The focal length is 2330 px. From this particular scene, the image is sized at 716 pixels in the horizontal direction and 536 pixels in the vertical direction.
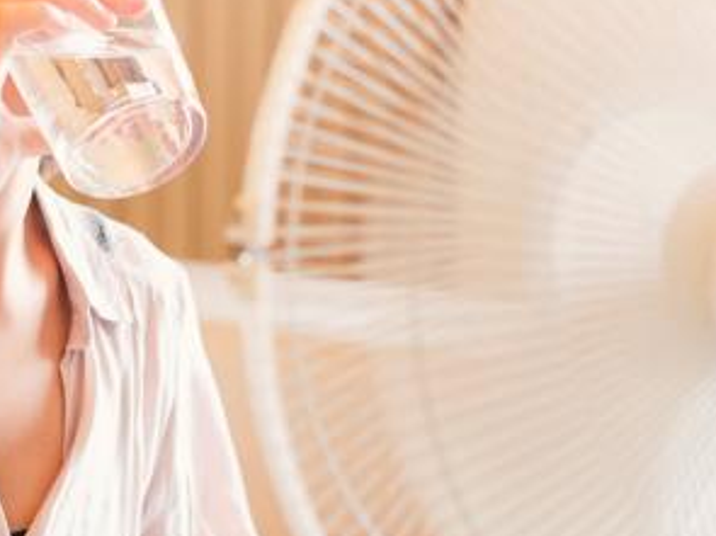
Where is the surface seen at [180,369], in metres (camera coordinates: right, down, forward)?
(-0.11, 0.06, 1.40)

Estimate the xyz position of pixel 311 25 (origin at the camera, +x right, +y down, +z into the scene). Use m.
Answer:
(-0.02, -0.08, 0.80)

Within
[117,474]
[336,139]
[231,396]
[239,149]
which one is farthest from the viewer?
[239,149]

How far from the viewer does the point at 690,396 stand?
0.81 m

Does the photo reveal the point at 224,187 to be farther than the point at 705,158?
Yes

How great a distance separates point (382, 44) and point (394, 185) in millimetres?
50

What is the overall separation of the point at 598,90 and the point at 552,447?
0.12 m

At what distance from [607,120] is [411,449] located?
0.44 feet

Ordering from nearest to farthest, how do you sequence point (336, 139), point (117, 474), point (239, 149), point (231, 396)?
1. point (336, 139)
2. point (117, 474)
3. point (231, 396)
4. point (239, 149)

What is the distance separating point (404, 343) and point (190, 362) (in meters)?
0.61

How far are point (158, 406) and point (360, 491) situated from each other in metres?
0.55

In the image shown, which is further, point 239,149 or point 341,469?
point 239,149

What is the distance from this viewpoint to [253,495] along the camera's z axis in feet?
7.08

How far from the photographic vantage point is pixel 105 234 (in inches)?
55.6

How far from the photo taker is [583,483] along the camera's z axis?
0.81 metres

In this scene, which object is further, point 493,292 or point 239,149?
point 239,149

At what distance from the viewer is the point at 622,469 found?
816 millimetres

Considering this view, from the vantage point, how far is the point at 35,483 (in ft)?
4.20

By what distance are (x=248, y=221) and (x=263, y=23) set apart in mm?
2487

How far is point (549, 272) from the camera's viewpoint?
794 millimetres

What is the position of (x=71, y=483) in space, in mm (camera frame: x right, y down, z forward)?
(-155, 117, 1258)

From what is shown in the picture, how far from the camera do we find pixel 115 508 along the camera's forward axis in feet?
4.31

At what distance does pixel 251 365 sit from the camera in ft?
2.62
